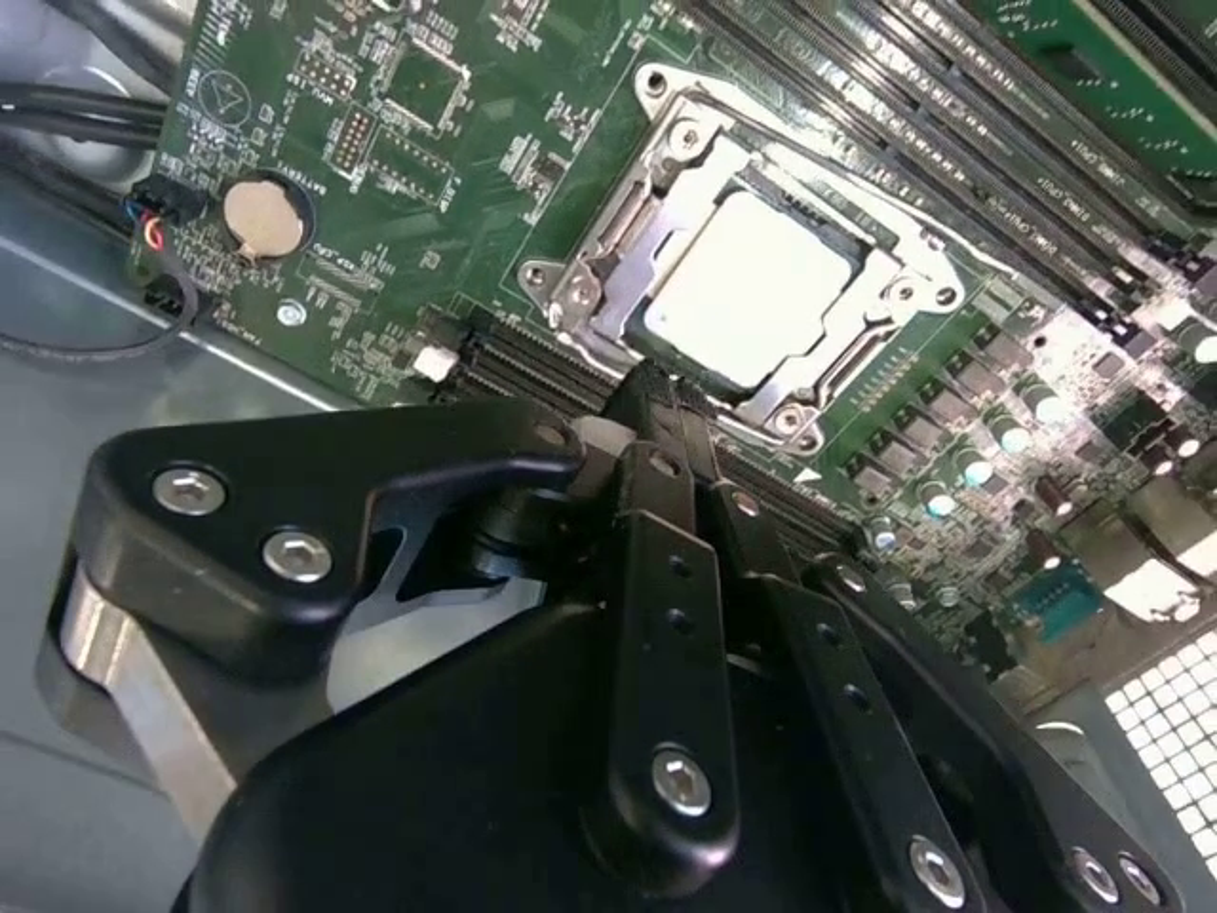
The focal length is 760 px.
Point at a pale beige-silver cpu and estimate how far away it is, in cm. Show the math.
Location: (771, 272)
Endpoints: (703, 364), (797, 223)
Apparent size = √((797 − 703)² + (364 − 223)²) = 169 px
Actual size ≈ 4.3 cm
Depth = focal length × actual size / apparent size = 760 × 4.3 / 169 = 19.3 cm
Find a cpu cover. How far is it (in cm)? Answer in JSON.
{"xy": [656, 181], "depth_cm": 18.3}
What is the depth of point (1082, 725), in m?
0.231
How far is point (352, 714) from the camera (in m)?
0.063
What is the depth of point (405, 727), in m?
0.063
